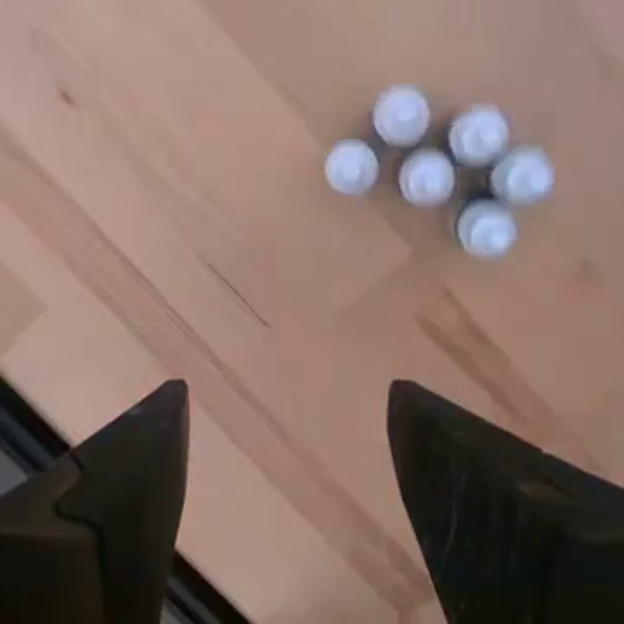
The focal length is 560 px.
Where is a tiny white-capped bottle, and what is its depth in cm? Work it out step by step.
Pixel: (429, 167)
Endpoints: (426, 148), (426, 207)
Apparent span = 207 - 148 = 59 px
True span ≈ 1.9 cm
Depth = focal length × true span / apparent span = 560 × 1.9 / 59 = 18.0 cm
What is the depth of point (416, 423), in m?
0.089
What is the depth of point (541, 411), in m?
0.235
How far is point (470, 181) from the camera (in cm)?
21.2
